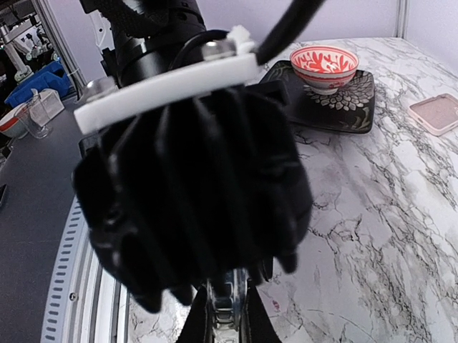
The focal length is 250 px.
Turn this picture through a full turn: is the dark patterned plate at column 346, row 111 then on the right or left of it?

right

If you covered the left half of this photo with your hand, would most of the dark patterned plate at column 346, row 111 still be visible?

yes

